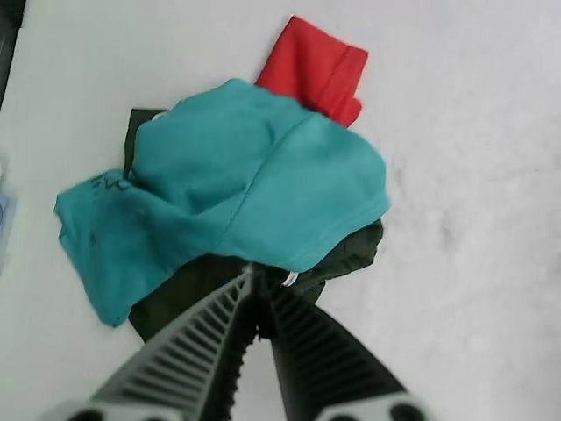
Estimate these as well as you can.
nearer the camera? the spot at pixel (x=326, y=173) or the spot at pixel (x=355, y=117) spot at pixel (x=326, y=173)
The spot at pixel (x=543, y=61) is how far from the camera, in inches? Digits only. 11.1
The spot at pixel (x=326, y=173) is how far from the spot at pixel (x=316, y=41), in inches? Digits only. 4.7
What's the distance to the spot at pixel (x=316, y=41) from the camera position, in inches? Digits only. 12.1
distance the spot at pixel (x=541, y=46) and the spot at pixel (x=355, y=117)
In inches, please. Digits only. 5.5
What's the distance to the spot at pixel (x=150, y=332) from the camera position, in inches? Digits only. 12.4
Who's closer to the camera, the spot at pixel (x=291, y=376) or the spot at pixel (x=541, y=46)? spot at pixel (x=291, y=376)
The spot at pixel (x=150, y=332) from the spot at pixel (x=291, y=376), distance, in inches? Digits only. 10.1
